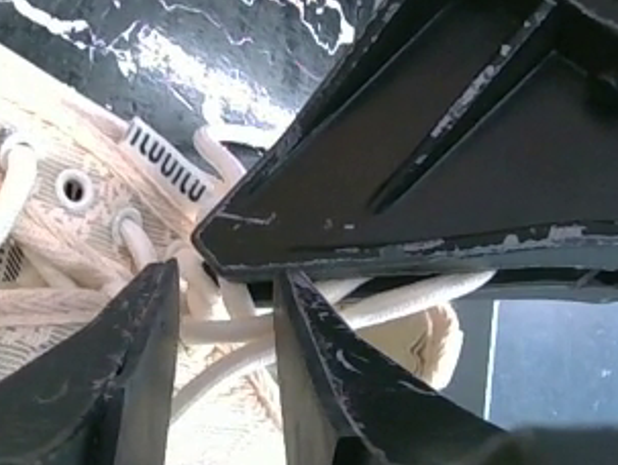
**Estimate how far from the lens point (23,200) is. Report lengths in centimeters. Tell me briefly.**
Measured from the camera, point (23,200) is 13.7 centimeters away.

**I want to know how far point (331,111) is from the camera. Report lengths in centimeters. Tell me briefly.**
The distance between the lens and point (331,111) is 15.3 centimeters.

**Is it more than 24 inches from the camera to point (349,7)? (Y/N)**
N.

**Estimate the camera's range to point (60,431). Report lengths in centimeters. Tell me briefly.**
The range from the camera to point (60,431) is 7.3 centimeters.

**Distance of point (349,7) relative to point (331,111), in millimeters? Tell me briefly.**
Between point (331,111) and point (349,7), the distance is 202 millimeters.

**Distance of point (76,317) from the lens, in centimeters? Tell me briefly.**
Measured from the camera, point (76,317) is 14.1 centimeters away.

